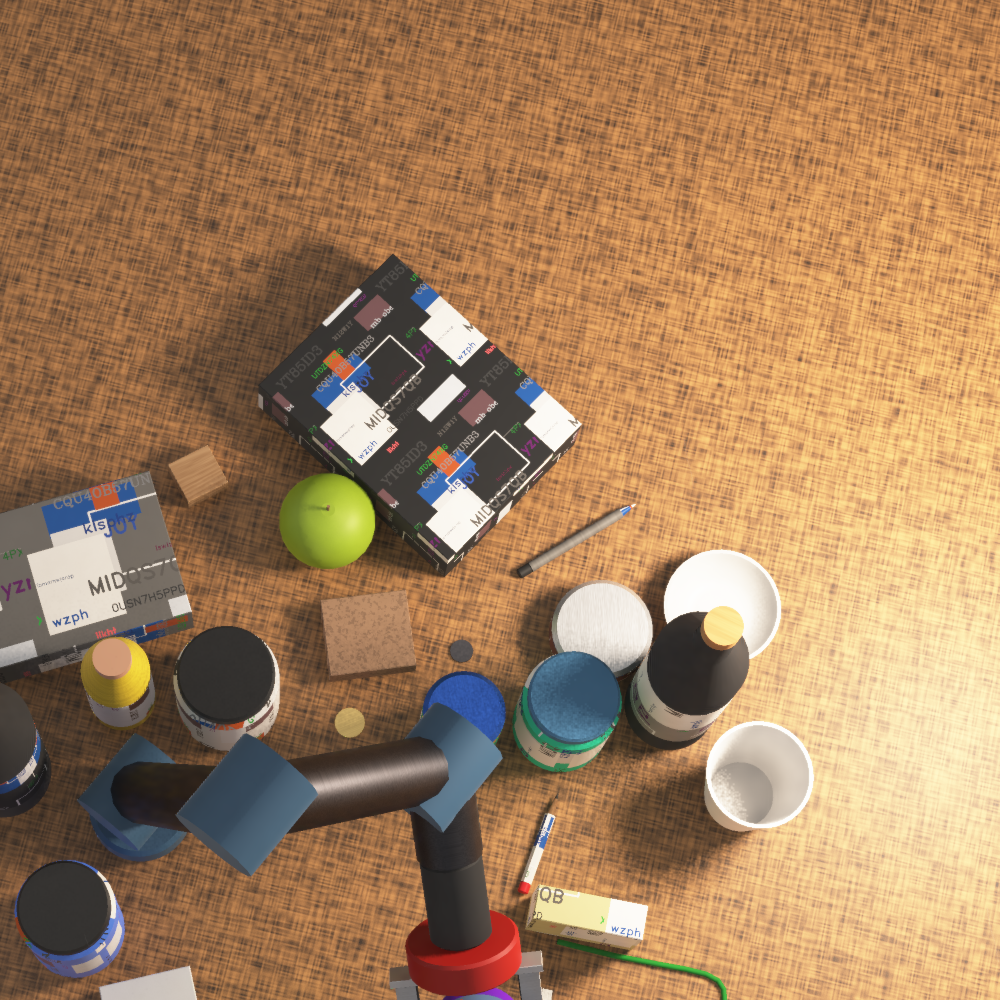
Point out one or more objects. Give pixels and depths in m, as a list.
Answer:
- box (367, 635): 2.320 m
- bowl (730, 588): 2.377 m

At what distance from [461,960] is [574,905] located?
0.785 ft

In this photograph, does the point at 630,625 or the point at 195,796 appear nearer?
the point at 195,796

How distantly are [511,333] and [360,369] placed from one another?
15.6 cm

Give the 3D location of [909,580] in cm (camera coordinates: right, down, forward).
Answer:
(35.2, 6.9, 239.6)

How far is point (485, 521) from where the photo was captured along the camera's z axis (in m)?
2.318

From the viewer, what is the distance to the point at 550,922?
2223 mm

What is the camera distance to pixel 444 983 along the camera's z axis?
6.565ft

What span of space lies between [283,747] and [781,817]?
41.5cm

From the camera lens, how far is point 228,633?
2.220 metres

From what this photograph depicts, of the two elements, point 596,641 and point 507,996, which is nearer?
point 507,996

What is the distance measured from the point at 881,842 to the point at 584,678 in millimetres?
311

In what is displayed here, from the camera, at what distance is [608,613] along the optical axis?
7.648 feet

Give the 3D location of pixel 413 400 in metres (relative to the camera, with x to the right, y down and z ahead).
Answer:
(-0.073, -0.083, 2.341)

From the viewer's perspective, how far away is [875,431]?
243.0 cm

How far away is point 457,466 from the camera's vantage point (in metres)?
2.329

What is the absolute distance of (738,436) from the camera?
2.419 meters

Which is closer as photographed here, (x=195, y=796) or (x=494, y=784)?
(x=195, y=796)
